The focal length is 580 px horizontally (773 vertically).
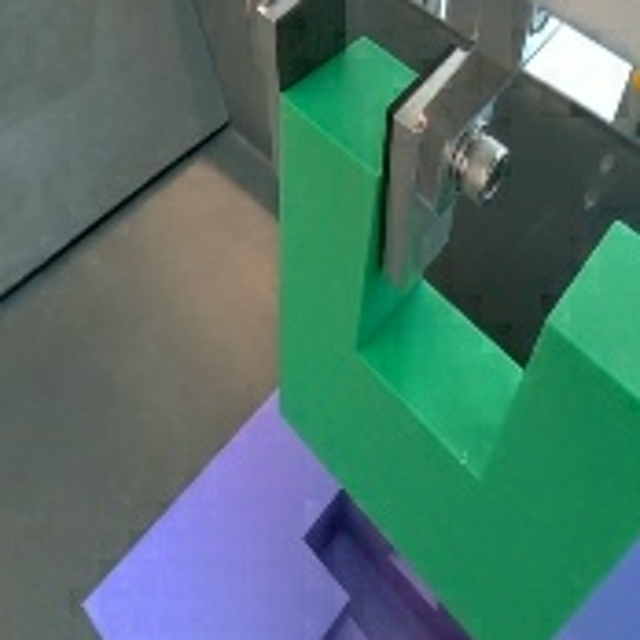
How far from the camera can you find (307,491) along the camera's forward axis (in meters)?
0.33

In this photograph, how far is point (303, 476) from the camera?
0.33 metres

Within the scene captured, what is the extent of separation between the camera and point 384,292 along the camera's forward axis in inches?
5.99

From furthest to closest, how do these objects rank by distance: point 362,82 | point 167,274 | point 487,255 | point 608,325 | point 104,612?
1. point 167,274
2. point 487,255
3. point 104,612
4. point 362,82
5. point 608,325

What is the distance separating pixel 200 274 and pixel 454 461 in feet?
1.17

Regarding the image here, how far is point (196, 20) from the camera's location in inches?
21.56

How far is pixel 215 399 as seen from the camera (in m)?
0.42

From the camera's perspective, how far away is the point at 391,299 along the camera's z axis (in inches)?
6.19

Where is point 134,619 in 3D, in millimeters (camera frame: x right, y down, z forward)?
(-94, 114, 289)

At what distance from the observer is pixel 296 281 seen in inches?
6.48

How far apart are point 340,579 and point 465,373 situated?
21.1 cm

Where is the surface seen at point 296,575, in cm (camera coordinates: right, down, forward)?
(-1.3, 10.1, 30.2)

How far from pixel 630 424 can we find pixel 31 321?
1.457 ft

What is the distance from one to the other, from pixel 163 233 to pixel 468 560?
1.281 ft

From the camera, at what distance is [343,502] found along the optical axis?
0.34 m

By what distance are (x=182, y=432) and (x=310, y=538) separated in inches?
4.97

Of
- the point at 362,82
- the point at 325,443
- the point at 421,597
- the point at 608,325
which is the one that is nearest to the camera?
the point at 608,325

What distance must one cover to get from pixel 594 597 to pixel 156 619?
0.23m

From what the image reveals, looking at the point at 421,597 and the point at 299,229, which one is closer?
the point at 299,229

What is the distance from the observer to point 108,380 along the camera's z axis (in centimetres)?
42.1

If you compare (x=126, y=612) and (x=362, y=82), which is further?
(x=126, y=612)

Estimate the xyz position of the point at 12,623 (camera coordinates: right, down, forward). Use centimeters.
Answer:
(-18.2, 13.5, 33.9)
